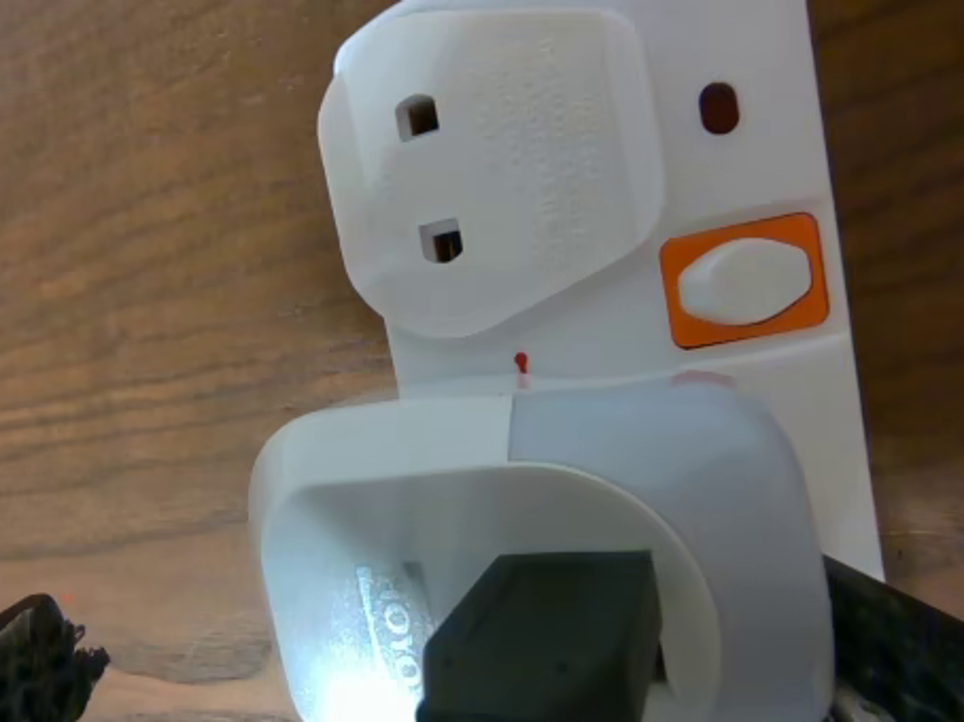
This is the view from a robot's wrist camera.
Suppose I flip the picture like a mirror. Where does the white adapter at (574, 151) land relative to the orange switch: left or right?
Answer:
right
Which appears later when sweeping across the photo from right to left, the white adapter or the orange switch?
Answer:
the white adapter
